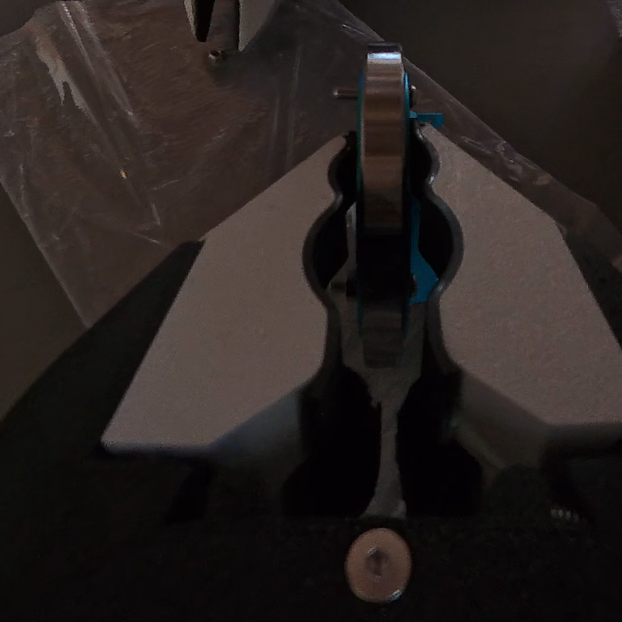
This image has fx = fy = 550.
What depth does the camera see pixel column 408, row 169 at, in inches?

4.8

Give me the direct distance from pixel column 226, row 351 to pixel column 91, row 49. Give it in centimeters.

23.6

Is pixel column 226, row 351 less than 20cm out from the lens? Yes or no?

yes

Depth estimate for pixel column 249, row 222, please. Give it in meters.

0.101

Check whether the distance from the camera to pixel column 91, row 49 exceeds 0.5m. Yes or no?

no

